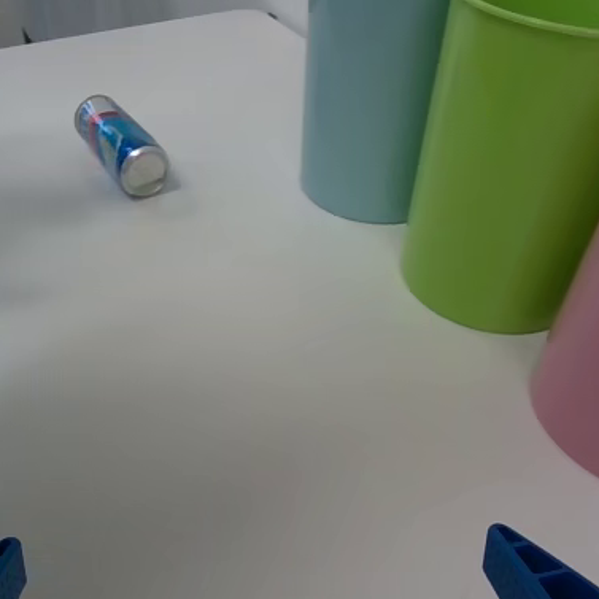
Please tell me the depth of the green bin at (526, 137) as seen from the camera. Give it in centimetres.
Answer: 37.1 centimetres
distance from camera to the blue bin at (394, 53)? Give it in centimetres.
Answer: 46.0 centimetres
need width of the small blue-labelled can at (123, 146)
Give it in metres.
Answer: 0.052 metres
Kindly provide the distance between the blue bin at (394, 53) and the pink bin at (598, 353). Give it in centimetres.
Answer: 26.5 centimetres
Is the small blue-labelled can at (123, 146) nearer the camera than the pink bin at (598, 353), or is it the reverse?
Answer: The pink bin
